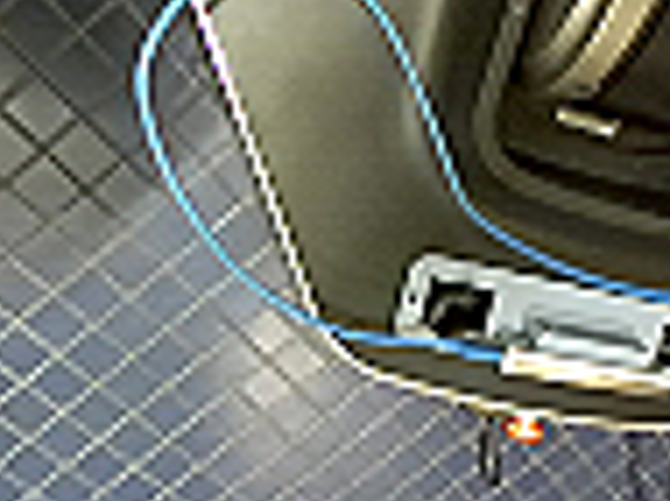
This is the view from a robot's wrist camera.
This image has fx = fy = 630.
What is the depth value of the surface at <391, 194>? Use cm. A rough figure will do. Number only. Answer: 35
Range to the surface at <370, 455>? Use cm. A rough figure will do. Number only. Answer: 82
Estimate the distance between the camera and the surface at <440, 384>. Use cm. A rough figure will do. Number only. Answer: 37
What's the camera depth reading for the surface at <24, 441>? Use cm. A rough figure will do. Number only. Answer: 76
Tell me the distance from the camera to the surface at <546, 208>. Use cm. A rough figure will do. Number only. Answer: 36
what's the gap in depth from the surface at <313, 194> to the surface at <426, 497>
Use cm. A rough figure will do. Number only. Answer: 50
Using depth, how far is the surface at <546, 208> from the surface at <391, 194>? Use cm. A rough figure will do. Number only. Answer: 9
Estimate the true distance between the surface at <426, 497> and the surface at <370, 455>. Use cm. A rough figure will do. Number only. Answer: 11
